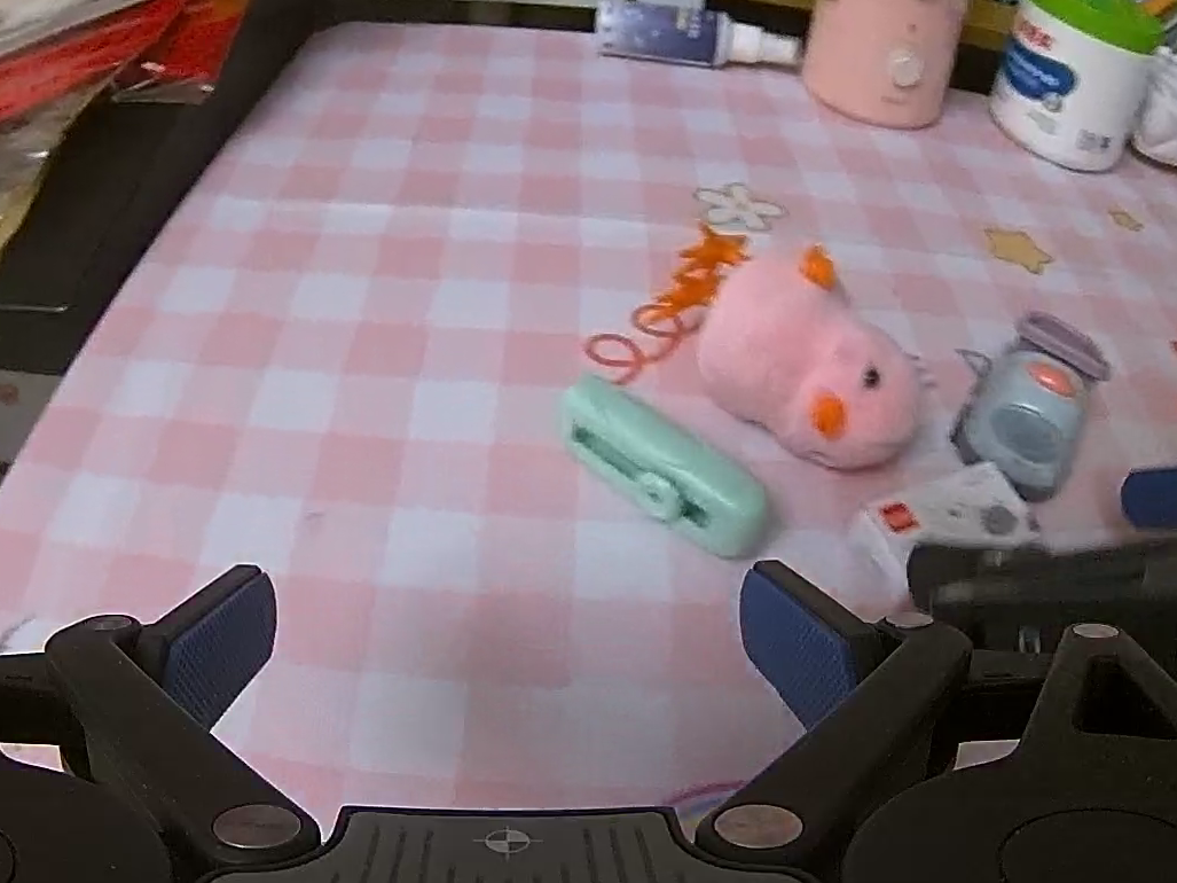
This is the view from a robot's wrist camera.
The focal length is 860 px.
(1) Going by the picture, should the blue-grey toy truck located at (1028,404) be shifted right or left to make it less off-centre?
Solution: left
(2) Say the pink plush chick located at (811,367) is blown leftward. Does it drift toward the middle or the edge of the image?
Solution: the middle
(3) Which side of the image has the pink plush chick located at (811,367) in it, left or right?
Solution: right
